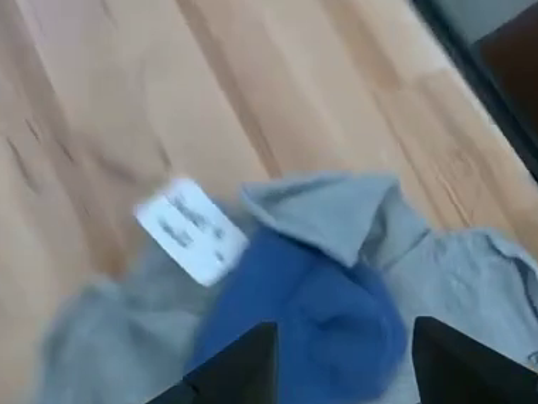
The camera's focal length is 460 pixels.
### Would a 0.8 inches slot accommodate the white tag widthwise? Yes or no?
No.

### In the real world, how long is the white tag? A rough figure will do.
Approximately 2 inches.

